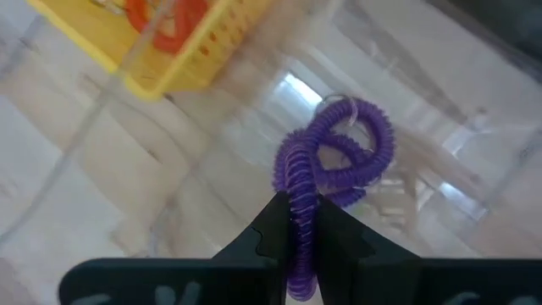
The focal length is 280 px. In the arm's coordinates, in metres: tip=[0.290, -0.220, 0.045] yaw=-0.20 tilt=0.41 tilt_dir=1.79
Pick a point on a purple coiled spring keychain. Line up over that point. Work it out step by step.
Purple coiled spring keychain: at (340, 178)
Spot straight below the gripper: (307, 188)
Error right in the picture ≈ 0.018 m
Error up in the picture ≈ 0.007 m
Picture right, in the arm's axes = (cos(yaw), sin(yaw)) = (cos(-0.20), sin(-0.20)) = (0.980, -0.199)
Picture up, in the arm's axes = (-sin(yaw), cos(yaw)) = (0.199, 0.980)
Move = error right × picture right + error up × picture up = 0.018 × (0.980, -0.199) + 0.007 × (0.199, 0.980) = (0.019, 0.003) m
Goal = tip + move = (0.290, -0.220) + (0.019, 0.003) = (0.309, -0.217) m
Distance to move = √(0.019² + 0.003²) = 0.019 m
Already lined up (within 0.02 m)? 0.019 < 0.02, so yes
